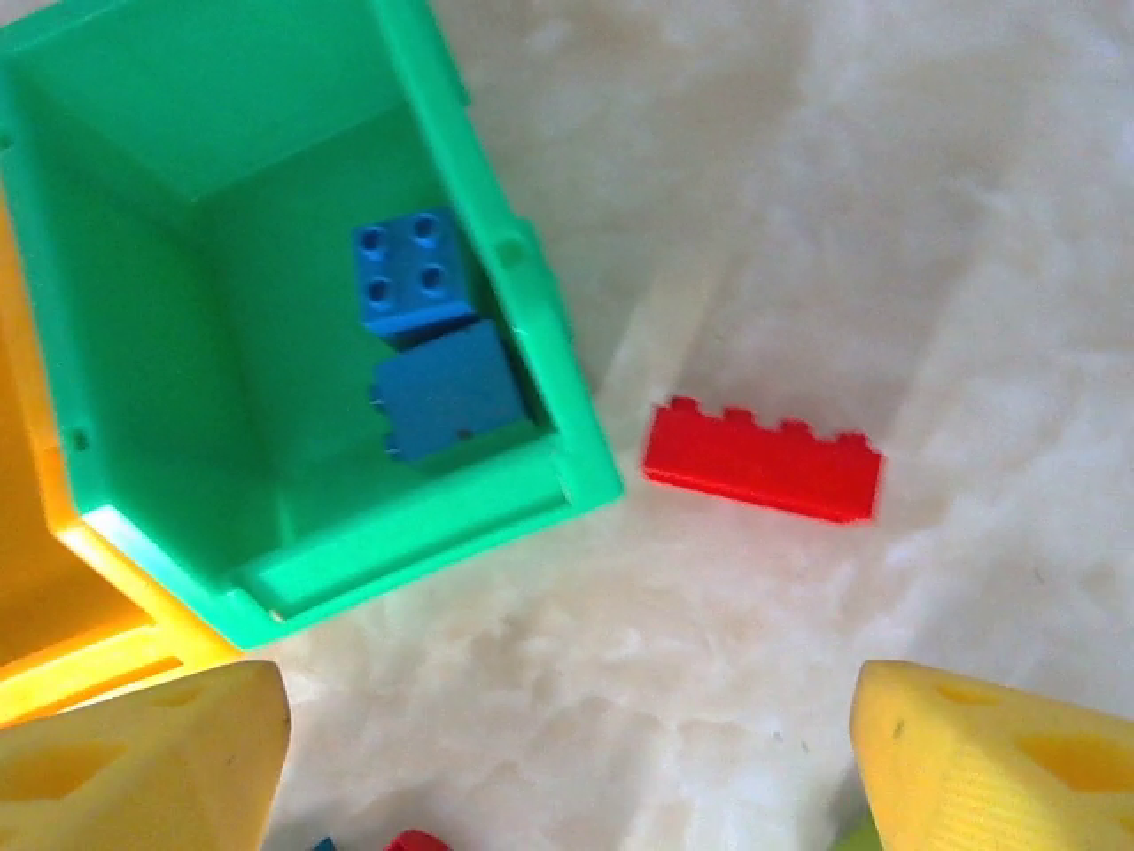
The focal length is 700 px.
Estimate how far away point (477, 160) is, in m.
0.166
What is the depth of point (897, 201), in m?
0.229
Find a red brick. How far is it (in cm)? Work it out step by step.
Position in the image: (764, 461)
Opposite edges: (645, 437), (880, 484)
Size in pixels = √((880 - 645)² + (484 - 437)²) = 240 px
Real size ≈ 6.4 cm
Depth = focal length × real size / size in pixels = 700 × 6.4 / 240 = 18.7 cm
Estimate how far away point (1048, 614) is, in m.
0.202
